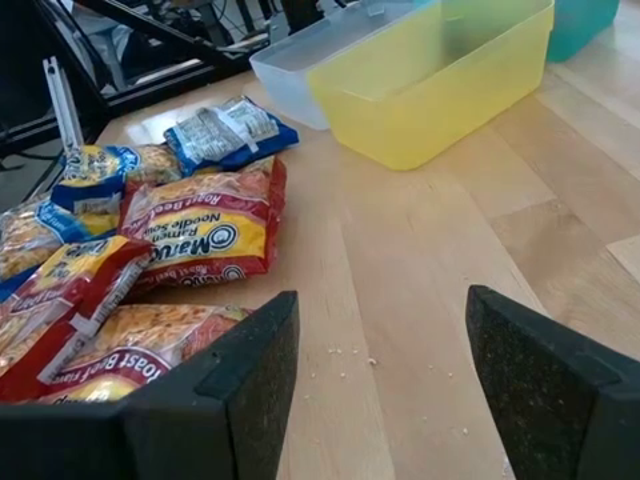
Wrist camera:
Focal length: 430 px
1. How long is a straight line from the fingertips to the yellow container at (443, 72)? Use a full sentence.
From the fingertips, the distance to the yellow container at (443, 72) comes to 9.8 inches.
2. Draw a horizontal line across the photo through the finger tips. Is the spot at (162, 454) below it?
Yes.
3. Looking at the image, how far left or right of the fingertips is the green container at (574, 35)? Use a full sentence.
The left-right offset of the green container at (574, 35) with respect to the end effector is 8.2 inches to the right.
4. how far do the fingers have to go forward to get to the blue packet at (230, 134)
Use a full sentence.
Depth-wise, along the approach, the blue packet at (230, 134) lies in front of the fingers by 13.1 inches.
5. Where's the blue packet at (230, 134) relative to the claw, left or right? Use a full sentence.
To bring the tool in line with the blue packet at (230, 134), nudge it left.
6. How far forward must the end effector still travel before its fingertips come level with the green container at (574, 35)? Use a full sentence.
In the pointing direction, the distance still to close between the jaws and the green container at (574, 35) is 13.7 inches.
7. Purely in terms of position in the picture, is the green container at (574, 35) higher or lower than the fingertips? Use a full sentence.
In the picture, the green container at (574, 35) appears higher than the fingertips.
